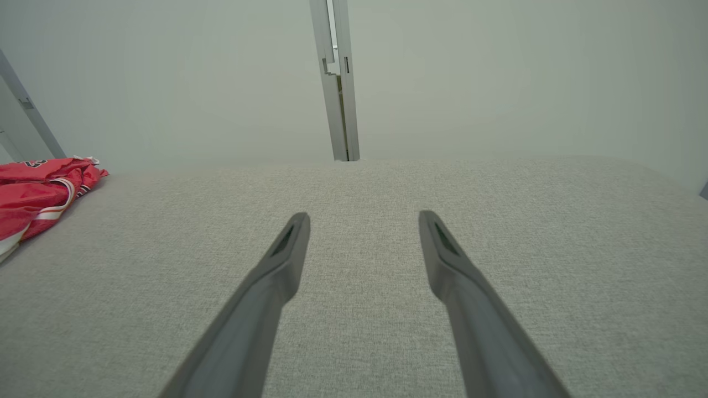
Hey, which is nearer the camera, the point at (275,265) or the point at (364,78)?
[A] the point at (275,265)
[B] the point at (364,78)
A
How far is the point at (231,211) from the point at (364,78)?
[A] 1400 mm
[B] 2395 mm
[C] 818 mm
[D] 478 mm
D
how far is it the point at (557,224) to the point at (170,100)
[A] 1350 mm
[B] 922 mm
B
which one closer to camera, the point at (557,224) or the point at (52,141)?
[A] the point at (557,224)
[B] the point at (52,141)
A
